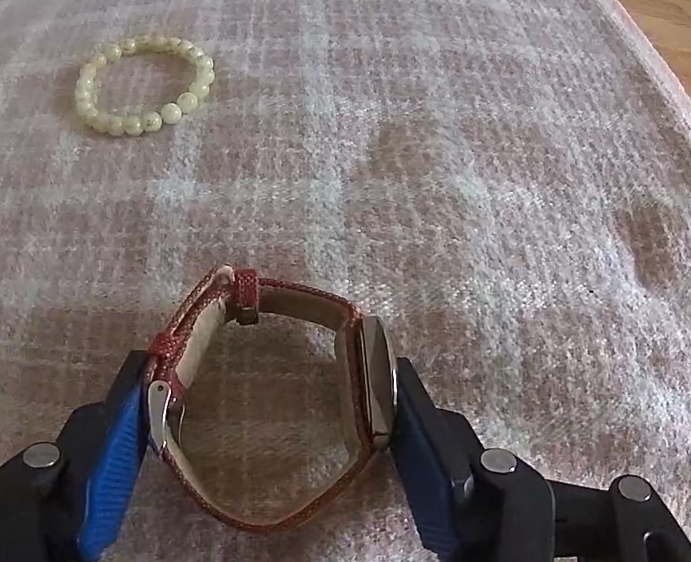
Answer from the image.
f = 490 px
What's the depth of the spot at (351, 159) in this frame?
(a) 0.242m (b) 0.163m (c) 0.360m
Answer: b
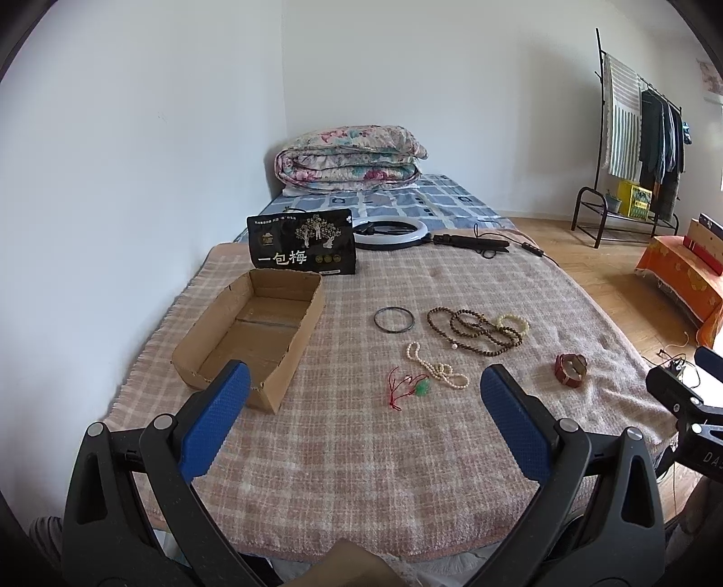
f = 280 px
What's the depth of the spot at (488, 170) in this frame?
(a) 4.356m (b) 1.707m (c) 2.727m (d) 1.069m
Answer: b
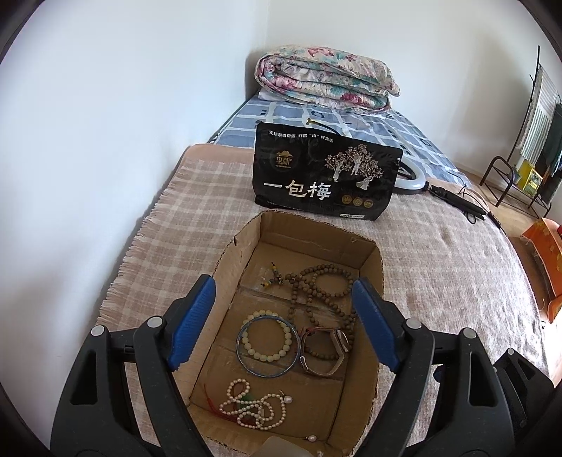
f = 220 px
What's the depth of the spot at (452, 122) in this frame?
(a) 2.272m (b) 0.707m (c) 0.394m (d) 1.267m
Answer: d
